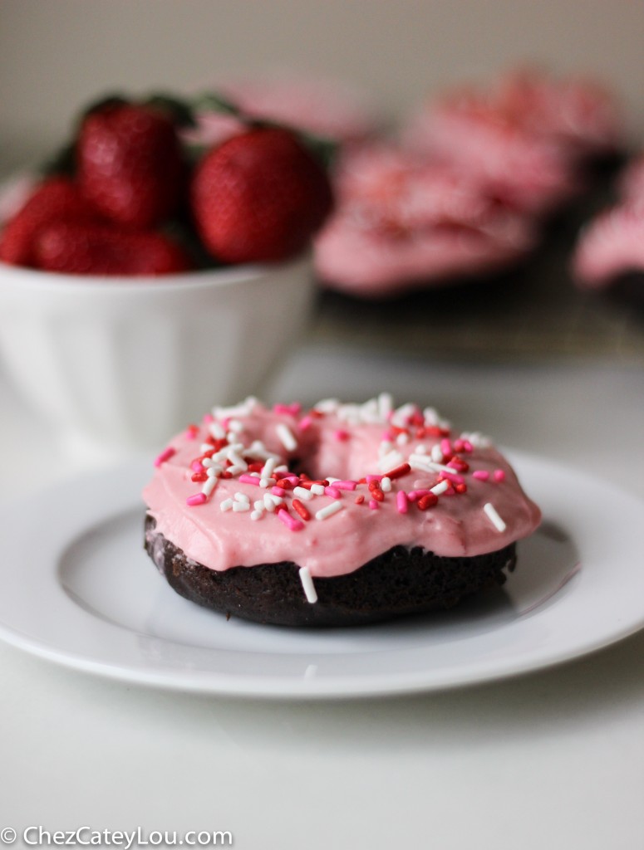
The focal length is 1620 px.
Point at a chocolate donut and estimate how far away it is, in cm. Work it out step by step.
Pixel: (333, 512)
Endpoints: (149, 512), (538, 512)
Span in the image = 538 - 149 = 389 px
Physical span ≈ 7.9 cm
Depth = focal length * physical span / span in the image = 1620 * 7.9 / 389 = 32.9 cm
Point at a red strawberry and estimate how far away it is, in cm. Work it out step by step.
Pixel: (107, 251)
Endpoints: (36, 246), (187, 257)
Span in the image = sqrt((187 - 36)^2 + (257 - 246)^2) = 151 px
Physical span ≈ 4.2 cm
Depth = focal length * physical span / span in the image = 1620 * 4.2 / 151 = 45.1 cm
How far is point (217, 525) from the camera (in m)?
0.324
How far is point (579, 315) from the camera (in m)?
0.599
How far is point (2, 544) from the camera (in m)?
0.361
